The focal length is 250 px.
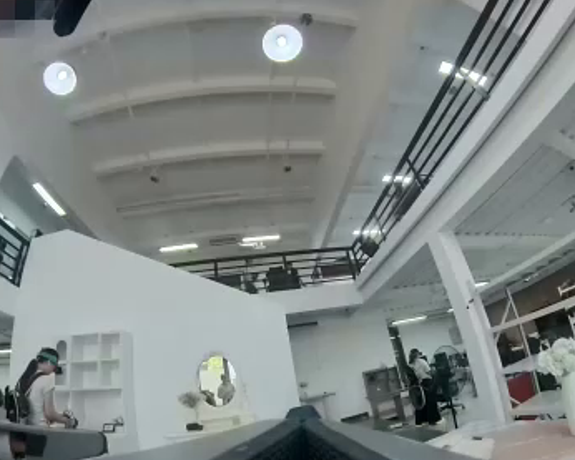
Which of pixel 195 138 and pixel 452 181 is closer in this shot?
pixel 452 181

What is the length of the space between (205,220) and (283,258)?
292.7cm

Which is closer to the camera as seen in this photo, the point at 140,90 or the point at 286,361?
the point at 286,361

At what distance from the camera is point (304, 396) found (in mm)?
4255

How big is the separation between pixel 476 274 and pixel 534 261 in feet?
9.86

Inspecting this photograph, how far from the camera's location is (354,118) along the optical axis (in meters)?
4.64

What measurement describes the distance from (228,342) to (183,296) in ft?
2.51

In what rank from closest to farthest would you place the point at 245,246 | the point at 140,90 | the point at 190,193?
the point at 140,90, the point at 190,193, the point at 245,246

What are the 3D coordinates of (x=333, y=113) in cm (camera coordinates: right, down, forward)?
(91.5, -247.1, 524.3)

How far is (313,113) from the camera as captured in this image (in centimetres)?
520.8

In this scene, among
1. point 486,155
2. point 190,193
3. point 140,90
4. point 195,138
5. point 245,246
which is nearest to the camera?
point 486,155

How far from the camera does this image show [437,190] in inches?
96.94

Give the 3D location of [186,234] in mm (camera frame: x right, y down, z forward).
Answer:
(-2946, 70, 7266)

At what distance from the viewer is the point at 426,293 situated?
486.7cm

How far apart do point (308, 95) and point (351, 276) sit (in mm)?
3720

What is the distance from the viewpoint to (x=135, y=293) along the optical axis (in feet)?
8.72

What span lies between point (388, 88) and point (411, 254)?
8.809ft

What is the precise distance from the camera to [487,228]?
10.259 ft

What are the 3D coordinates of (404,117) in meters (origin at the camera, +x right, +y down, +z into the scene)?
(2.118, -2.204, 4.446)

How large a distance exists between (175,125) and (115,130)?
3.953 feet

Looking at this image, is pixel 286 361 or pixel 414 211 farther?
pixel 414 211

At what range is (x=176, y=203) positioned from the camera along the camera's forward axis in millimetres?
6228

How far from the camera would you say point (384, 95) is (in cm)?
385.9
